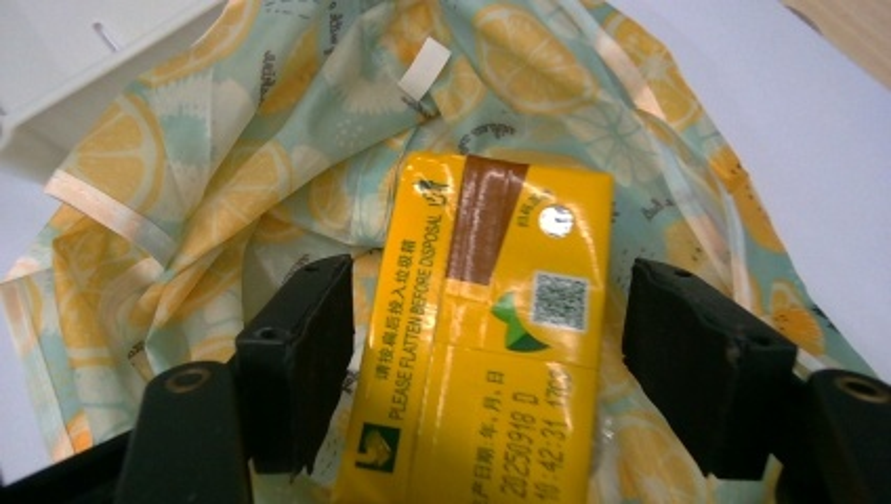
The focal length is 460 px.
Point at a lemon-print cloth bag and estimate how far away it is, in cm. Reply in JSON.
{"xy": [263, 190], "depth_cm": 14.6}
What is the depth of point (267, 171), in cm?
14.6
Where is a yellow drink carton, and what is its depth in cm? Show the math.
Location: (484, 337)
Endpoints: (370, 323), (600, 349)
Size in the image = sqrt((600 - 370)^2 + (349 - 323)^2) = 231 px
Actual size: about 3.9 cm
Distance from the camera = focal length * actual size / size in the image = 460 * 3.9 / 231 = 7.8 cm
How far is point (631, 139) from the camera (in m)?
0.17
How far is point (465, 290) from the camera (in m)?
0.08
